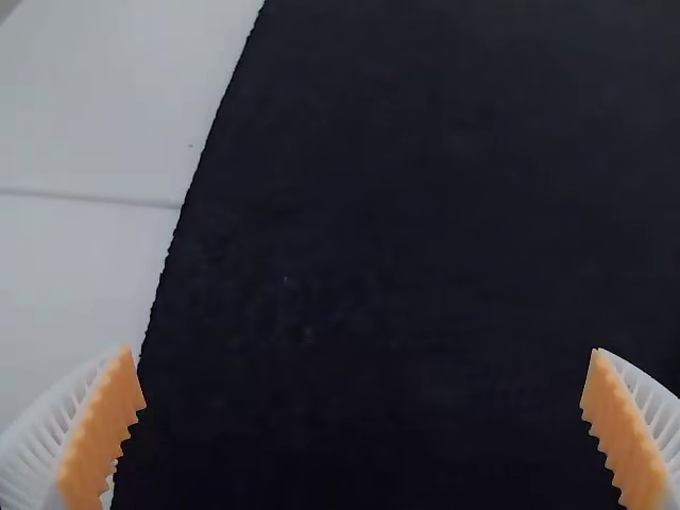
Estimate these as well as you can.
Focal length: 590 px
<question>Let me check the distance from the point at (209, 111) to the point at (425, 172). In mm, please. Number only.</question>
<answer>124</answer>
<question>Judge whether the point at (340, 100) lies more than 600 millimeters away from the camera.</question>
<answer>no</answer>
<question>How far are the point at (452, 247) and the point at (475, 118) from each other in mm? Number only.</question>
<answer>95</answer>
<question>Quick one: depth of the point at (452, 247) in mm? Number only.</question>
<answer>264</answer>
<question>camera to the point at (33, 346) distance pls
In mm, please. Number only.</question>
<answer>218</answer>
